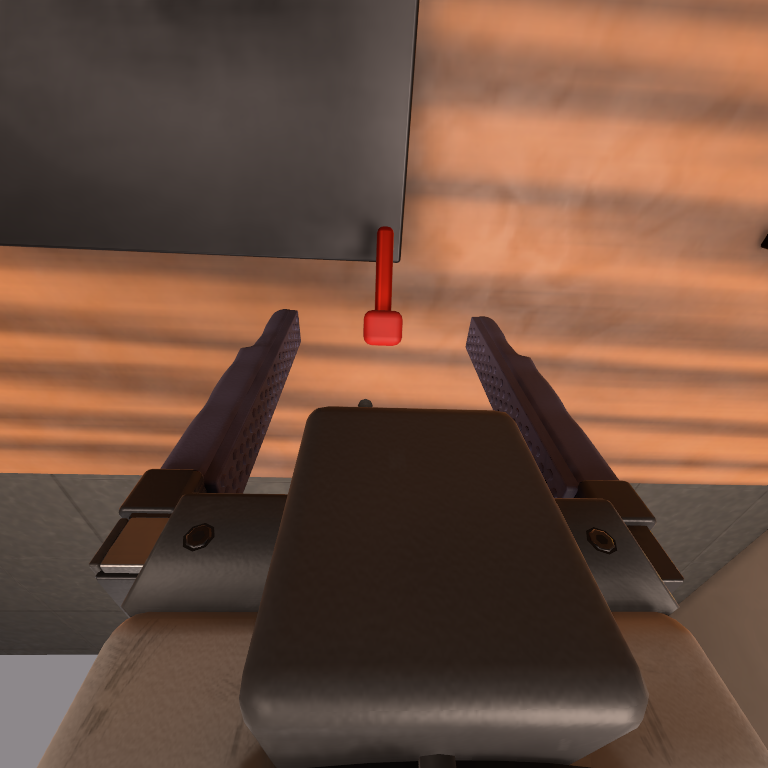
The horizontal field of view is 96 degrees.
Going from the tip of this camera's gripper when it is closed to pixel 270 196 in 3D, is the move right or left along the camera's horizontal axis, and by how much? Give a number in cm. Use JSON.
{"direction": "left", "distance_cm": 5.7}

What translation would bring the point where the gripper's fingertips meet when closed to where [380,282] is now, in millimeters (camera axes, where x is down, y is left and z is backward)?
(-21, 2, 5)

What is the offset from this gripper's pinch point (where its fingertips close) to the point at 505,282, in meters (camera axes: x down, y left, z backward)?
(-0.038, -0.076, -0.051)

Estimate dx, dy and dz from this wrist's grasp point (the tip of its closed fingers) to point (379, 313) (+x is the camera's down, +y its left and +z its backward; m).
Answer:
(-0.005, 0.002, 0.011)

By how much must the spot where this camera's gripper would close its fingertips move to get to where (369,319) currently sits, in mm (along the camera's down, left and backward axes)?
(-2, 7, 12)

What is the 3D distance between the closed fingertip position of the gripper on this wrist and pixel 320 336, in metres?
0.084

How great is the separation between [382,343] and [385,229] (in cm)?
5.3

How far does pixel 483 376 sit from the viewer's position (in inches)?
5.57

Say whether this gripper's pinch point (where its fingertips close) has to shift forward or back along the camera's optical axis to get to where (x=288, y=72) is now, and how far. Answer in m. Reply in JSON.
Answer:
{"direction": "back", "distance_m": 0.021}

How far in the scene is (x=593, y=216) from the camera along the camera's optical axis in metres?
0.197

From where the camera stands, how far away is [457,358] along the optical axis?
24.9 centimetres

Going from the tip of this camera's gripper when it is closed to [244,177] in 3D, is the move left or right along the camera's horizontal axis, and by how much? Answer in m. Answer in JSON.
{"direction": "left", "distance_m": 0.068}

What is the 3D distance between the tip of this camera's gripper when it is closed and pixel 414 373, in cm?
9.4

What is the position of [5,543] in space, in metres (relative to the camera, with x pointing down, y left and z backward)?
(0.754, 1.790, -1.630)

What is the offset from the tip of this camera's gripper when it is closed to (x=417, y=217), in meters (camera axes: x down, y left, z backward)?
(-0.068, -0.019, -0.029)

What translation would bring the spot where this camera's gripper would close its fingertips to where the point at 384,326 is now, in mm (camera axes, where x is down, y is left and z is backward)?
(1, 0, 11)

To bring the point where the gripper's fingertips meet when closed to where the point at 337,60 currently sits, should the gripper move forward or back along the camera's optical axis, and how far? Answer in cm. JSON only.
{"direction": "back", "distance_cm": 2.3}

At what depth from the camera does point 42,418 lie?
0.900 feet
